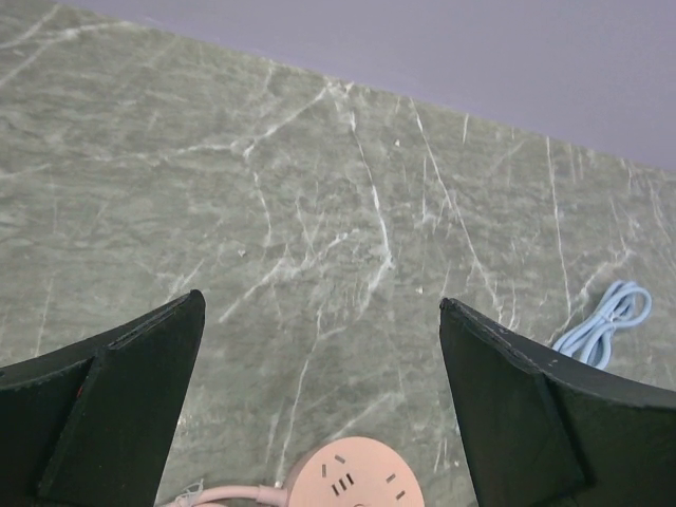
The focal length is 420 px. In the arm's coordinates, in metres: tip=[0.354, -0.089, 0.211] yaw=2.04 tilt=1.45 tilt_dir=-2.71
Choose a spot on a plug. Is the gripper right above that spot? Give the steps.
Plug: at (355, 470)
Going straight down, the gripper lands at: (236, 412)
Offset right in the picture: about 0.083 m
Offset up in the picture: about -0.037 m
Picture right, in the arm's axes = (cos(yaw), sin(yaw)) = (cos(2.04), sin(2.04)) = (-0.452, 0.892)
Picture up, in the arm's axes = (-sin(yaw), cos(yaw)) = (-0.892, -0.452)
Move = offset right * picture right + offset up * picture up = 0.083 * (-0.452, 0.892) + (-0.037) * (-0.892, -0.452) = (-0.005, 0.091) m
Target = tip + move = (0.354, -0.089) + (-0.005, 0.091) = (0.349, 0.002) m
Length of the move = sqrt((-0.005)^2 + 0.091^2) = 0.091 m
Lined up (within 0.02 m)? 0.091 >= 0.02, so no
